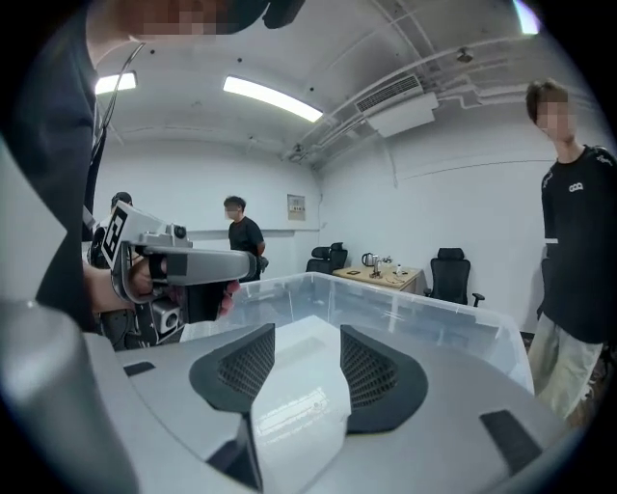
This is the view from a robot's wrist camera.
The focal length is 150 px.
the point at <355, 272> compared to the point at <259, 146>, nearer - The point at <355, 272>.
the point at <418, 267> compared to the point at <371, 247>, nearer - The point at <418, 267>.
the point at <285, 172> compared to the point at <380, 176>, nearer - The point at <380, 176>.
